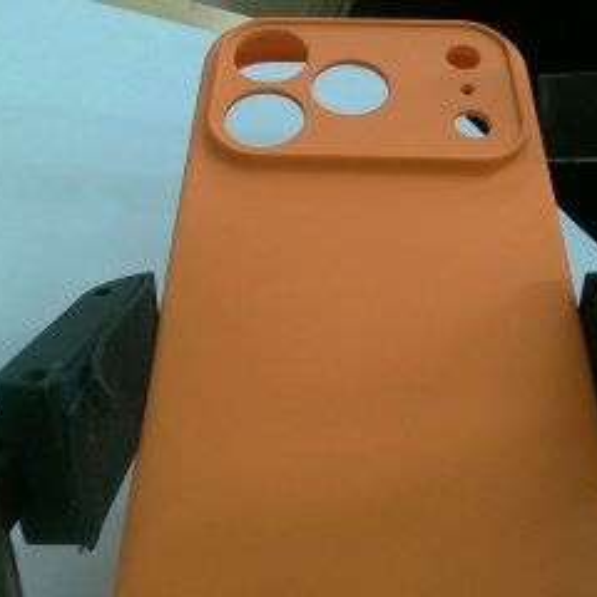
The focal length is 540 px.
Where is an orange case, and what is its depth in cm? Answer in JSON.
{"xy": [371, 461], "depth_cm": 7.9}
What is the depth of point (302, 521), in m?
0.075
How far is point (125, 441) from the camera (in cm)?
8.0
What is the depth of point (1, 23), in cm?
25.3
